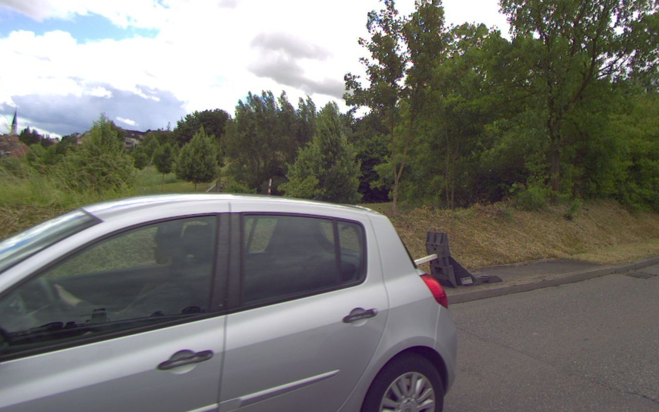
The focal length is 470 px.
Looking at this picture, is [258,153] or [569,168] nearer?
[569,168]

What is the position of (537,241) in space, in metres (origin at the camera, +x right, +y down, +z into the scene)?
(4.79, 0.79, 10.78)

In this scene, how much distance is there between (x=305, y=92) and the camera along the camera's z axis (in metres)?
69.9

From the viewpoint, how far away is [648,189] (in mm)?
17062

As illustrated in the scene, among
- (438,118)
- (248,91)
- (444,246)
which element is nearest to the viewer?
(444,246)

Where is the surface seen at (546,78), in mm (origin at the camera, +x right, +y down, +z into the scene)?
(6225, -3521, 13257)

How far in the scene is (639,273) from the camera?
908 cm

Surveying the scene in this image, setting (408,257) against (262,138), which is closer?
(408,257)

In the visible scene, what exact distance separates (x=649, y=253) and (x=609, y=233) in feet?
8.27

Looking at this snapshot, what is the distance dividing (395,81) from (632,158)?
1137cm

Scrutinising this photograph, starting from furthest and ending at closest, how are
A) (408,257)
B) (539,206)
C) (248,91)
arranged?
(248,91), (539,206), (408,257)

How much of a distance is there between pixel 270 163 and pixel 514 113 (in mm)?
55421

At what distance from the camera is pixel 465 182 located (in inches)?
774

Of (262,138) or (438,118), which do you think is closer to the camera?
(438,118)

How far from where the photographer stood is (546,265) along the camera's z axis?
871 centimetres

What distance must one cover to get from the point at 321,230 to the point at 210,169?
48.3 meters

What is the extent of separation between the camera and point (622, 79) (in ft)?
47.3

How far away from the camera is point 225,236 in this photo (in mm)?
2290

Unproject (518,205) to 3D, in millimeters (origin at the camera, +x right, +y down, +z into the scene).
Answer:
(5233, -17, 12959)

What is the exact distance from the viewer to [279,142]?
212ft

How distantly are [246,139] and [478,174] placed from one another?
50848 mm

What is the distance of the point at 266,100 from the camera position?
66549 millimetres

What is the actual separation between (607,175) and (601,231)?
4328mm
